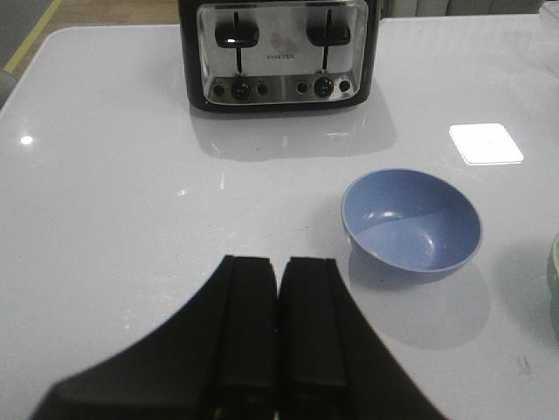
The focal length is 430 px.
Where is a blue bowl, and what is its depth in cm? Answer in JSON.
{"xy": [406, 219], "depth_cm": 47.9}
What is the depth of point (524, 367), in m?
0.372
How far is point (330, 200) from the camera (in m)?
0.511
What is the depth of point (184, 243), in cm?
46.5
